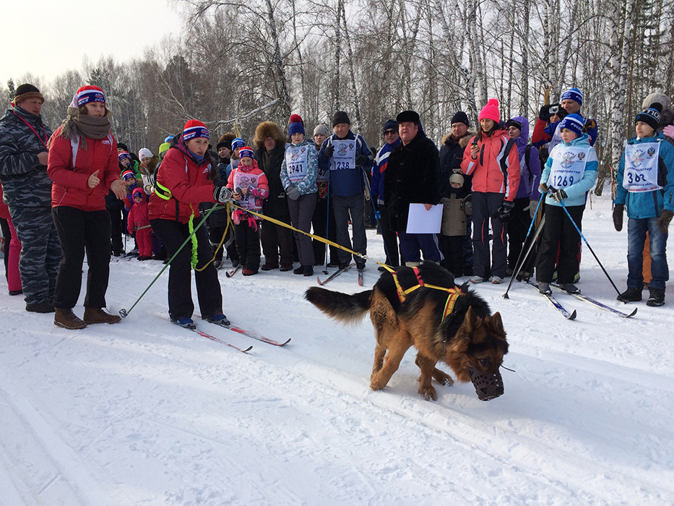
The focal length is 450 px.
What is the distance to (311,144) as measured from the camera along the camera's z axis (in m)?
7.04

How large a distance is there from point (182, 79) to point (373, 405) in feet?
99.1

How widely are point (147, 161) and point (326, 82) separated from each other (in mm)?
18322

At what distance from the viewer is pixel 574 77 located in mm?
20572

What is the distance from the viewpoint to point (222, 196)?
5051mm

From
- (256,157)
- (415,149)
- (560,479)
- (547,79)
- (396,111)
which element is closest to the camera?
(560,479)

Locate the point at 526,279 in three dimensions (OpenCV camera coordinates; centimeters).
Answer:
(267, 37, 628)

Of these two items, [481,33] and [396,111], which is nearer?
[481,33]

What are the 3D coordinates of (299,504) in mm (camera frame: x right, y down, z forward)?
(-182, 1225, 2178)

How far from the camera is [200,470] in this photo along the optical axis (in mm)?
2413

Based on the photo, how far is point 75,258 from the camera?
460 cm

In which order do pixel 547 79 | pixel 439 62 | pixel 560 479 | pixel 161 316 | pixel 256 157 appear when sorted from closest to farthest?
pixel 560 479 < pixel 161 316 < pixel 256 157 < pixel 547 79 < pixel 439 62

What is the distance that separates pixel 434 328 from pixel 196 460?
1683 millimetres

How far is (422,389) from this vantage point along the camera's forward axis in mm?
3264

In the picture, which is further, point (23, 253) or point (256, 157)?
point (256, 157)

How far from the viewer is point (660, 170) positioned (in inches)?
200

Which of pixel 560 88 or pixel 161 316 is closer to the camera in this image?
pixel 161 316

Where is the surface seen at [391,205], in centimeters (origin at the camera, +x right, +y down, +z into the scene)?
(79, -68, 643)

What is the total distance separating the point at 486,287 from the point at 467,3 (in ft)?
35.2

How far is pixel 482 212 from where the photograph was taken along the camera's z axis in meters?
6.22

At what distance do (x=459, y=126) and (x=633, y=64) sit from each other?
16802 mm

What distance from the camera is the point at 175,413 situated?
297 centimetres

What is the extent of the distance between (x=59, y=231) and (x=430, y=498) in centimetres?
430
